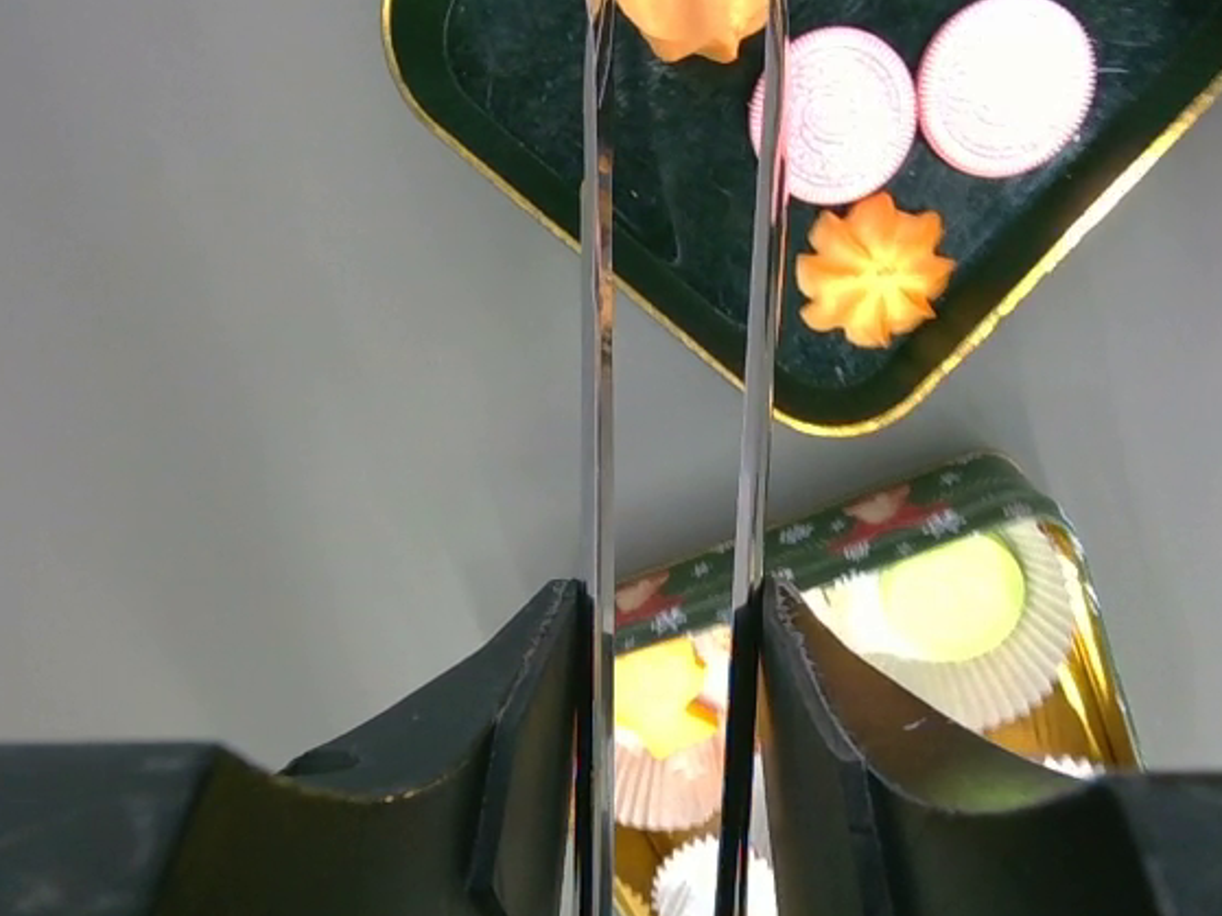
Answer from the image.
[request] Before I pick it up, is the pink cookie at x=849, y=116 wider than 8 centimeters? Write 1 for yes and 0 for no.
[reply] 0
[request] i wonder if the orange flower cookie at x=873, y=280 is wider than 5.4 centimeters
Write 1 for yes and 0 for no.
[reply] 0
